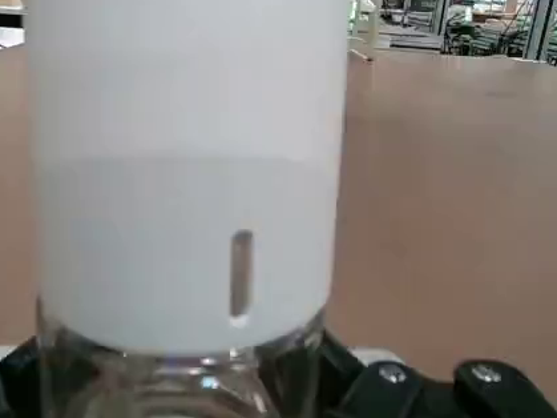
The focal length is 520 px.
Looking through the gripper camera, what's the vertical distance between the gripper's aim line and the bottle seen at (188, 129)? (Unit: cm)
Up by 6.1 centimetres.
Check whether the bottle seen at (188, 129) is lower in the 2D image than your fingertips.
No.
